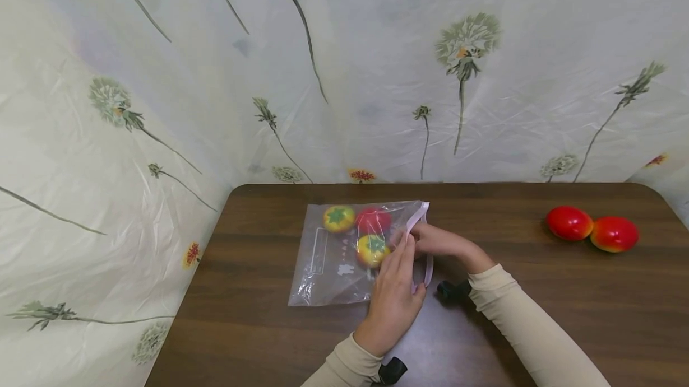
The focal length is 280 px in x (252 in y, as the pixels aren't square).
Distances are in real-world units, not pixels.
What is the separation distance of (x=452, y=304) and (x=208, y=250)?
0.537m

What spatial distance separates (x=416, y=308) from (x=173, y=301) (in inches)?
18.67

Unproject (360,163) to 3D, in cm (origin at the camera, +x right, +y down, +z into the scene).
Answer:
(3.8, -7.6, 64.4)

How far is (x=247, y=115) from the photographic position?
21.22 inches

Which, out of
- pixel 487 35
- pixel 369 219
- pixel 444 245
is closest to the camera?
pixel 487 35

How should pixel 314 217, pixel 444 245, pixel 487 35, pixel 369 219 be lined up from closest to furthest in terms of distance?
pixel 487 35 < pixel 444 245 < pixel 369 219 < pixel 314 217

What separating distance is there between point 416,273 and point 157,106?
0.598 meters

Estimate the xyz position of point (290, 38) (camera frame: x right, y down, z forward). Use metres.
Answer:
(-0.082, -0.261, 0.421)

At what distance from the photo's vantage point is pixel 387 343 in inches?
15.46

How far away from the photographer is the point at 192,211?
0.621m

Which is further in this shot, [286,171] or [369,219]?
[286,171]

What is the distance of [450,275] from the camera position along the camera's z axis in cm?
54.8

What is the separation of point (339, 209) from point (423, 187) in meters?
0.256

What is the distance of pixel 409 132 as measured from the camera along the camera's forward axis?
22.02 inches

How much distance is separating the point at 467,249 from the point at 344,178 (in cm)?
34.7

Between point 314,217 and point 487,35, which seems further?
point 314,217

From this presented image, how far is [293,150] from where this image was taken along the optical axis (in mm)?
625

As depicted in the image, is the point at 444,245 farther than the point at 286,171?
No

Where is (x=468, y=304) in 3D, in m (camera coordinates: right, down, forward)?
(0.222, 0.221, 0.502)

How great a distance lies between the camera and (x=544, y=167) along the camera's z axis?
24.37 inches

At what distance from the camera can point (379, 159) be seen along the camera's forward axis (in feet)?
2.054

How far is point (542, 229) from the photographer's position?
0.582 m

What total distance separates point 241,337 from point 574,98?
0.739 meters
